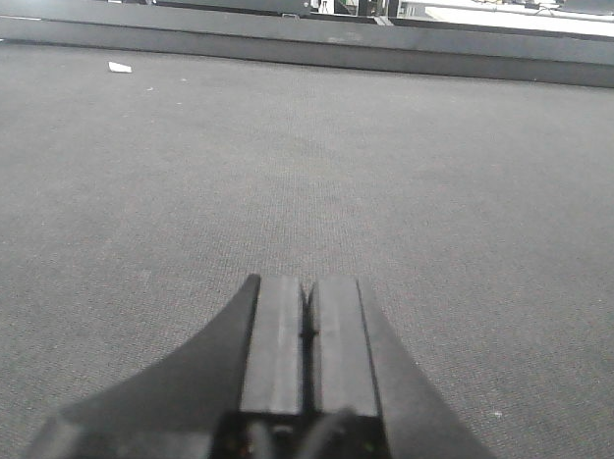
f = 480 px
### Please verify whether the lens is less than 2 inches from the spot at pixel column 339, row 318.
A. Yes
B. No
B.

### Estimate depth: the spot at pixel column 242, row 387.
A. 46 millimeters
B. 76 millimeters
B.

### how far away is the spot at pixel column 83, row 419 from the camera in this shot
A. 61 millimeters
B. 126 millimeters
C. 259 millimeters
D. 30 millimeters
A.

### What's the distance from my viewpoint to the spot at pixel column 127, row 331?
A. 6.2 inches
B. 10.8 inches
B.

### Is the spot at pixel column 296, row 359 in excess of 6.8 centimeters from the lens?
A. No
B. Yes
B.

